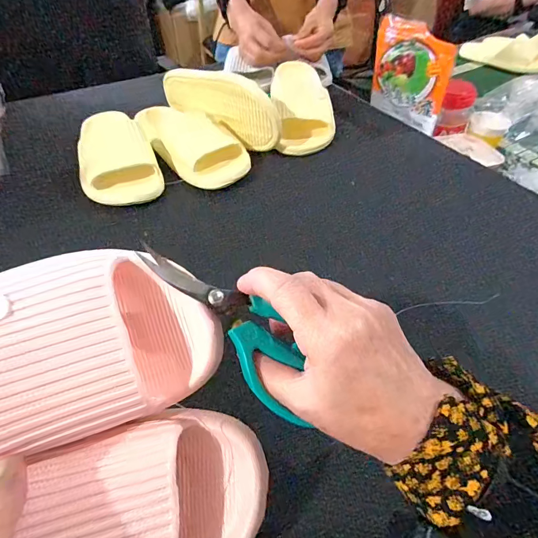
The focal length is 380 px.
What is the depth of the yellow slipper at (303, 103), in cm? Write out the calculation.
Edge pixels: (297, 60), (307, 155)
Real size across the view ≈ 16.2 cm
Size in the image = √((307 - 297)² + (155 - 60)²) = 96 px
Distance from the camera = focal length · real size / size in the image = 380 · 16.2 / 96 = 64.1 cm
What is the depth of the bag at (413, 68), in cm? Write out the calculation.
Edge pixels: (423, 22), (393, 117)
Real size across the view ≈ 17.5 cm
Size in the image = √((423 - 393)² + (117 - 22)²) = 100 px
Distance from the camera = focal length · real size / size in the image = 380 · 17.5 / 100 = 66.5 cm
